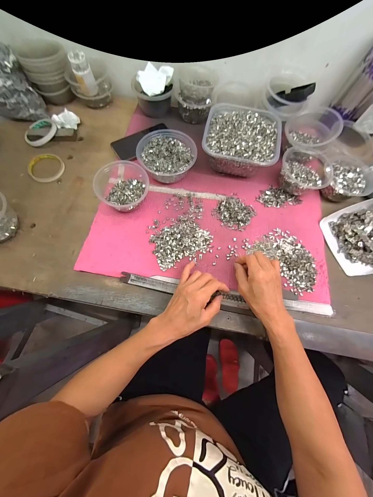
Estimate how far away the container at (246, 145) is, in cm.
47.3
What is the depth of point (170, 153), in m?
0.436
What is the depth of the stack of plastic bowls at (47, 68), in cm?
52.6
